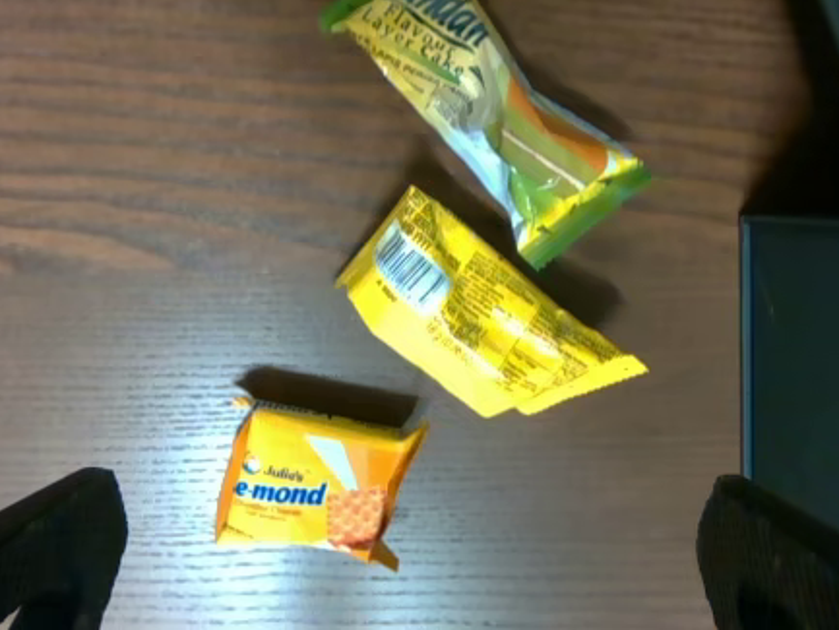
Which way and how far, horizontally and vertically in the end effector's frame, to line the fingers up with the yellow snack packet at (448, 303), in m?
The sideways and vertical offset from the gripper's axis to the yellow snack packet at (448, 303) is 0.015 meters right and 0.032 meters down.
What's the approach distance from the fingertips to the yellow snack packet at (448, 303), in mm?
Something like 124 millimeters.
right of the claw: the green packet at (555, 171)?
yes
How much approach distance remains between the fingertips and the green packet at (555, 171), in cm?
The green packet at (555, 171) is 13.8 centimeters ahead.
